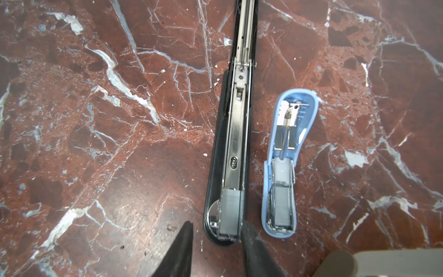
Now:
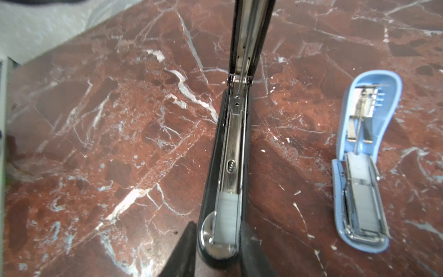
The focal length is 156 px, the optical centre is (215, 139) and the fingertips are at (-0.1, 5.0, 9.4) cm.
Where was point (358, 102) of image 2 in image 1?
[286, 112]
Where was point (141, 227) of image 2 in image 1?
[85, 247]
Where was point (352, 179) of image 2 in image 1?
[275, 182]
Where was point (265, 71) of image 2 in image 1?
[209, 56]
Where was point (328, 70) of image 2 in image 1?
[272, 58]
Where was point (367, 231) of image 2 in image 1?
[281, 225]
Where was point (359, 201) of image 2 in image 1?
[278, 201]
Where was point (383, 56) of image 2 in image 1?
[321, 44]
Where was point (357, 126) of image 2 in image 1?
[283, 134]
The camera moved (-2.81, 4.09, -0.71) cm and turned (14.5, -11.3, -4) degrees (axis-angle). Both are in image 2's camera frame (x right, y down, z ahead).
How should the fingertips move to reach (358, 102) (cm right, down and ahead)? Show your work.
Match in image 1: (286, 112)
Lens distortion: small
Without the rotation = (286, 112) rotated by (-14.5, 11.3, 4) degrees = (327, 158)
Parallax in y = 158 - 102 = 56 px
Pixels from centre = 158 - 139 = 19 px
Depth = (focal length × move down - pixels from centre × move ahead) / parallax = (156 × 4.09 - 19 × (-0.71)) / 56 = (638.04 - (-13.49)) / 56 = 651.53 / 56 = 11.6 cm
Right of the camera ≈ 10.7 cm
Down from the camera ≈ -2.6 cm
Offset = (right, down, depth) - fingertips = (10.7, -2.6, 11.6) - (-0.1, 5.0, 9.4) = (10.8, -7.6, 2.2) cm
If I closed now, would that point be between the fingertips? no
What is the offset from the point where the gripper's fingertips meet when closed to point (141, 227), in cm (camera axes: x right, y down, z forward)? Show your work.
Match in image 1: (85, 247)
Lens distortion: small
Without the rotation = (85, 247) rotated by (-14.5, 11.3, 4) degrees = (101, 285)
Parallax in y = 285 - 227 = 58 px
Pixels from centre = 285 - 139 = 146 px
Depth = (focal length × move down - pixels from centre × move ahead) / parallax = (156 × 4.09 - 146 × (-0.71)) / 58 = (638.04 - (-103.66)) / 58 = 741.7 / 58 = 12.8 cm
Right of the camera ≈ -6.1 cm
Down from the camera ≈ 6.7 cm
Offset = (right, down, depth) - fingertips = (-6.1, 6.7, 12.8) - (-0.1, 5.0, 9.4) = (-6.0, 1.7, 3.4) cm
If I closed now, would that point be between the fingertips? no
